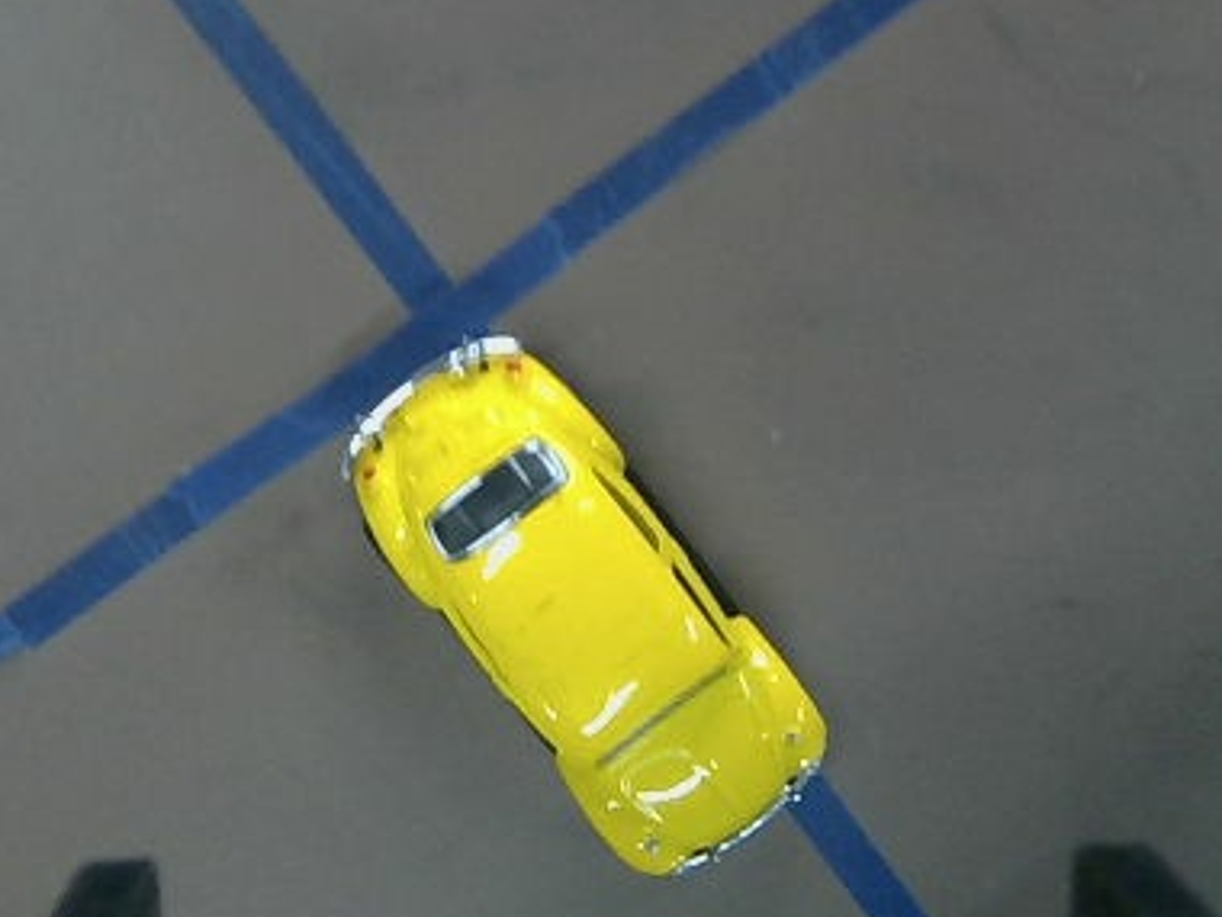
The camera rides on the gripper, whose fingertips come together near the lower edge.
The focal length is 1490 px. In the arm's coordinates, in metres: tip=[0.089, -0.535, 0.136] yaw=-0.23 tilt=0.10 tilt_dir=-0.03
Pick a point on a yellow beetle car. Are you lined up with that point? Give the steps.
Yellow beetle car: pixel (506, 509)
Where the gripper would land: (510, 643)
Error right in the picture ≈ 0.000 m
Error up in the picture ≈ 0.023 m
Picture right, in the arm's axes = (cos(yaw), sin(yaw)) = (cos(-0.23), sin(-0.23)) = (0.974, -0.228)
Picture up, in the arm's axes = (-sin(yaw), cos(yaw)) = (0.228, 0.974)
Move = error right * picture right + error up * picture up = 0.000 * (0.974, -0.228) + 0.023 * (0.228, 0.974) = (0.005, 0.022) m
Goal = tip + move = (0.089, -0.535) + (0.005, 0.022) = (0.094, -0.513) m
Distance to move = sqrt(0.005^2 + 0.022^2) = 0.023 m
Lined up (within 0.02 m)? 0.023 >= 0.02, so no
